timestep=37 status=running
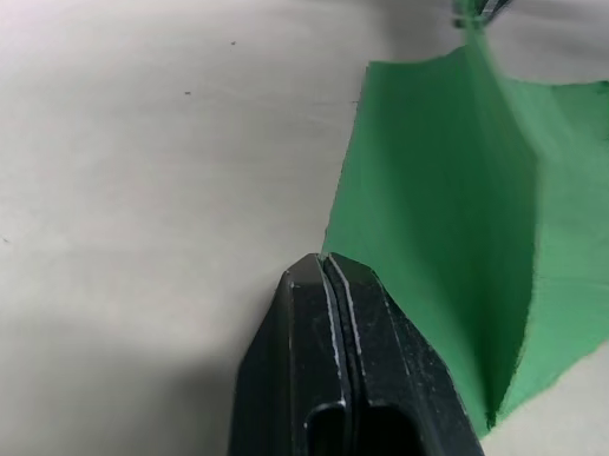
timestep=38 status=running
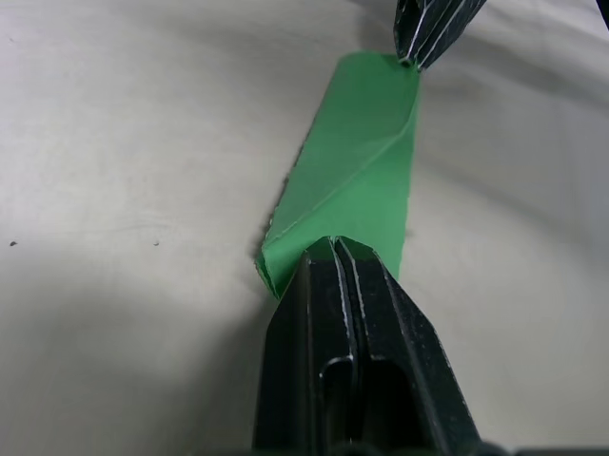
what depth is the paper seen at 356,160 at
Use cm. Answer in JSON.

{"estimate_cm": 12.2}

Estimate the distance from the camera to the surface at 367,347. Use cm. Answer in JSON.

{"estimate_cm": 6.0}

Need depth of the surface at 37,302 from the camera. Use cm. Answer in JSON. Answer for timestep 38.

{"estimate_cm": 8.0}

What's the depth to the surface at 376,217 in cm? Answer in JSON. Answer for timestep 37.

{"estimate_cm": 11.1}

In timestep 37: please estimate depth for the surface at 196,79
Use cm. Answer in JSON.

{"estimate_cm": 14.3}

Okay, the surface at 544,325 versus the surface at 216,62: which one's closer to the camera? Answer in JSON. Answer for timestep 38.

{"estimate": "surface at 544,325"}

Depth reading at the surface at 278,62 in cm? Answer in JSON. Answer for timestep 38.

{"estimate_cm": 14.8}

